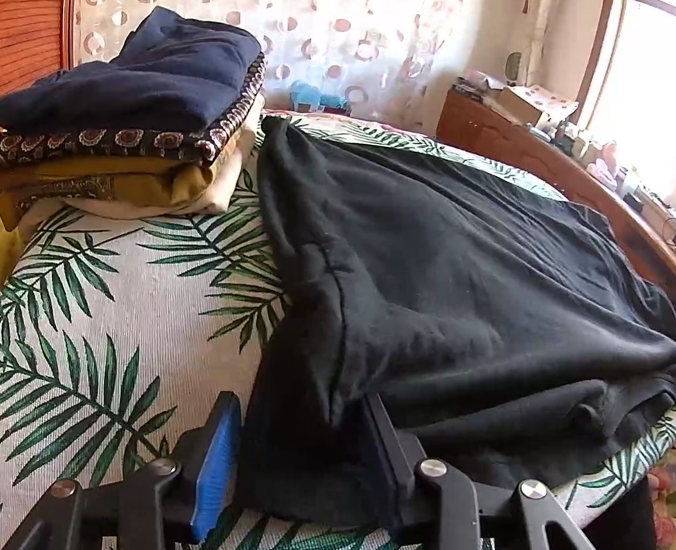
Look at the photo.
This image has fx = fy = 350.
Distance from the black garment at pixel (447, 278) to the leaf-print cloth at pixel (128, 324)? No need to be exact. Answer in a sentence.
The 3D distance between the leaf-print cloth at pixel (128, 324) and the black garment at pixel (447, 278) comes to 17 cm.

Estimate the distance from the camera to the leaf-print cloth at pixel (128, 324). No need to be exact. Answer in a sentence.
In camera coordinates, the leaf-print cloth at pixel (128, 324) has a depth of 13 cm.

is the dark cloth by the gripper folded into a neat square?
no, it's spread out loosely with wrinkles.

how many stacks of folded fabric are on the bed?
there's one stack of folded fabric.

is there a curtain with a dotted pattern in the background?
yes, there is

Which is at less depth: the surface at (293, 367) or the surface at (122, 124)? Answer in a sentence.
In the comparison between the surface at (293, 367) and the surface at (122, 124), the closer to the camera is the surface at (293, 367).

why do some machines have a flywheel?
a flywheel stores rotational energy and helps keep the machine's speed steady.

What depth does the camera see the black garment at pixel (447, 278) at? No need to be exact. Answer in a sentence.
The black garment at pixel (447, 278) sits 19 cm from the camera.

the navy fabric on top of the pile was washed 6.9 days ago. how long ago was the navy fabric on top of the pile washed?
6.9 days ago

